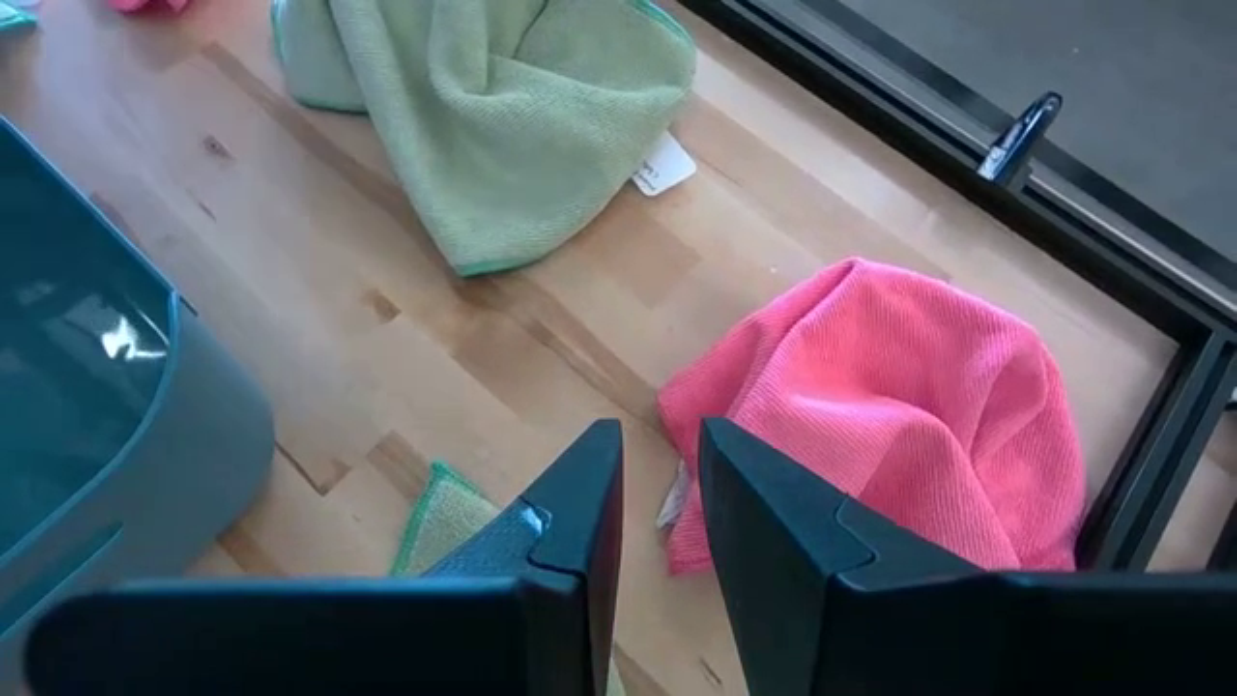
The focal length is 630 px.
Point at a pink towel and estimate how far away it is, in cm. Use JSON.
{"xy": [890, 426], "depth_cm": 26.8}
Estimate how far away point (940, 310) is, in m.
0.288
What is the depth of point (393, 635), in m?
0.034
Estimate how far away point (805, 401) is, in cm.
27.0
